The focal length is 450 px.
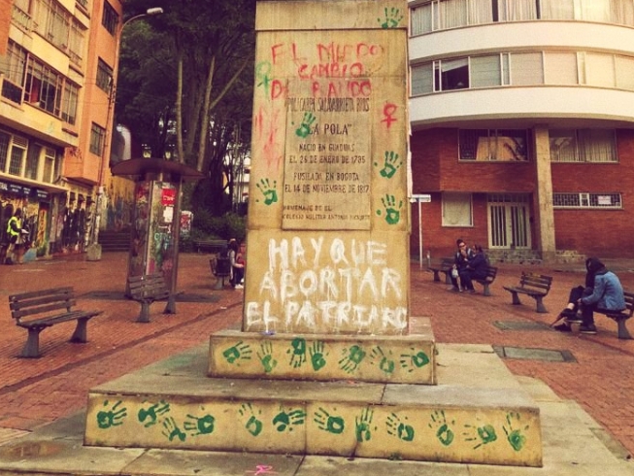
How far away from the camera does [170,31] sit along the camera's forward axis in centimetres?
2635

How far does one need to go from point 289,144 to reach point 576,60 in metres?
25.8

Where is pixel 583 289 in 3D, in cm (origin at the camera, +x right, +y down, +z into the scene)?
(550, 105, 920)

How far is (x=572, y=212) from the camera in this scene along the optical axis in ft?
83.0

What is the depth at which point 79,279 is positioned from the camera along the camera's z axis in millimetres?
16217

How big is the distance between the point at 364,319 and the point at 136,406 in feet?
6.34

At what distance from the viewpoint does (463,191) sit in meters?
25.8

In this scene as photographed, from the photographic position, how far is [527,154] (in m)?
25.8

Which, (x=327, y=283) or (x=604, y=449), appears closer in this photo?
(x=604, y=449)

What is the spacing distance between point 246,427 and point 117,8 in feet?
110

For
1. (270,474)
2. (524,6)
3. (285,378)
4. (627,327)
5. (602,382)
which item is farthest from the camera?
(524,6)

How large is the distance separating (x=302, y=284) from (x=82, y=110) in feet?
89.5

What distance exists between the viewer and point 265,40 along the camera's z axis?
14.7ft

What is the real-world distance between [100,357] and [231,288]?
8703mm

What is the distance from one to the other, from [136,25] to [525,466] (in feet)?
130

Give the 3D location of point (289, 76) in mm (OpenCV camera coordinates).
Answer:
(-262, -1567, 4403)

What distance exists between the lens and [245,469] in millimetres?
2902

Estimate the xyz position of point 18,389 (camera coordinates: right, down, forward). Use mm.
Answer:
(-3409, 1728, 5286)

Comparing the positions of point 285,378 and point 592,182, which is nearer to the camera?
point 285,378

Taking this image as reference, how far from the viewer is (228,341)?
393cm

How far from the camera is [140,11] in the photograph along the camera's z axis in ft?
93.0

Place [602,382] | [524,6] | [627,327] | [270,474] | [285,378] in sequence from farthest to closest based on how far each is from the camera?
[524,6] > [627,327] > [602,382] > [285,378] > [270,474]
